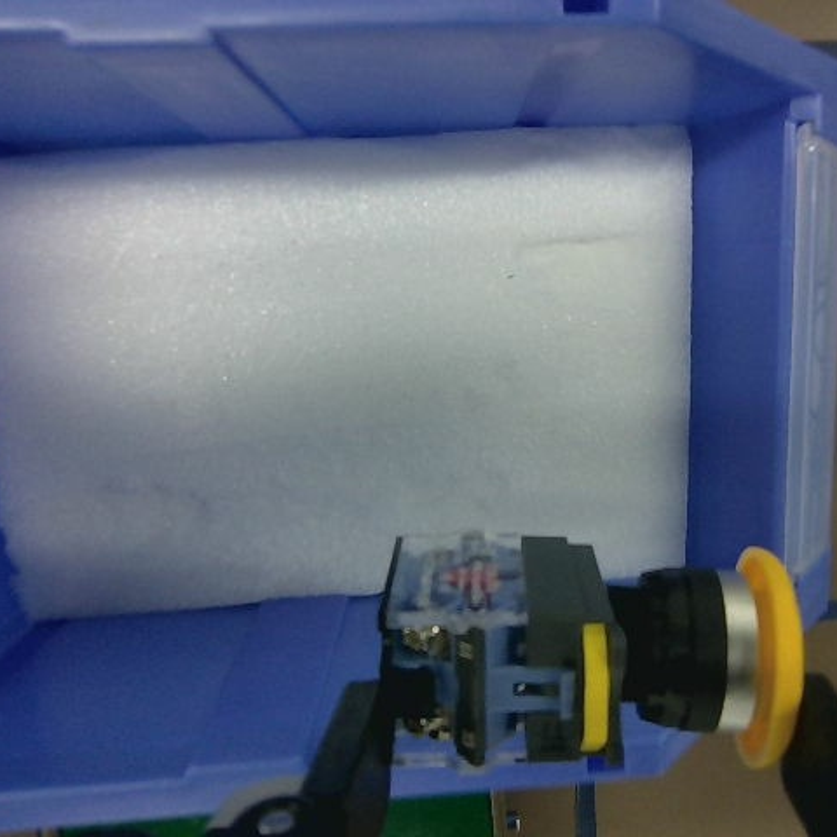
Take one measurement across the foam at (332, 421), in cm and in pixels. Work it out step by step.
True span ≈ 16.5 cm
Endpoints: (317, 141), (342, 592)
Span in pixels = √((342 - 317)² + (592 - 141)²) = 452 px
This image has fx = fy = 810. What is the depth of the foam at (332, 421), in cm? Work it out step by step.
Distance = focal length × true span / span in pixels = 810 × 16.5 / 452 = 29.6 cm
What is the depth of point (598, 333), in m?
0.303
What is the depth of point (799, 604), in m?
0.289
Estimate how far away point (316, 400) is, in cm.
29.5
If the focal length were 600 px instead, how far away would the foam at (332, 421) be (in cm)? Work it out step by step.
Distance = focal length × true span / span in pixels = 600 × 16.5 / 452 = 21.9 cm
